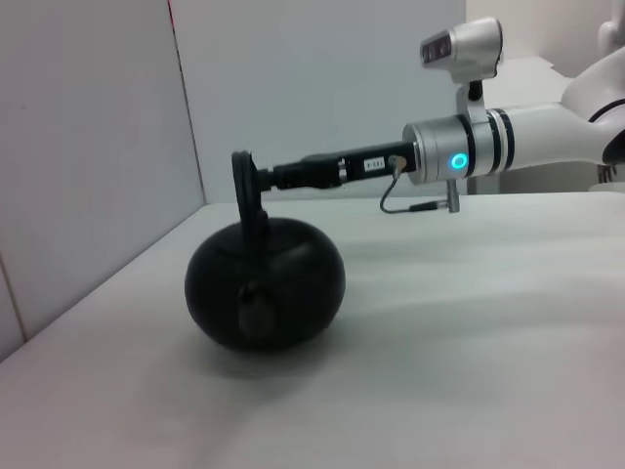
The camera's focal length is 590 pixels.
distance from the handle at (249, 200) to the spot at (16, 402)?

244 millimeters.

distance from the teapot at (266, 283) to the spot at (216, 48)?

521 millimeters.

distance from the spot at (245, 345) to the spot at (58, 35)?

390 millimeters.

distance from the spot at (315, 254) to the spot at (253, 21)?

483 millimeters.

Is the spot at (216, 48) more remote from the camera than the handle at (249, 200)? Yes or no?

Yes.

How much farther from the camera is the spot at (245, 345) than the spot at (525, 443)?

91 millimeters.

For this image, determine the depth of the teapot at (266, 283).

431 millimeters.

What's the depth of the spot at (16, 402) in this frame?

475 millimeters.

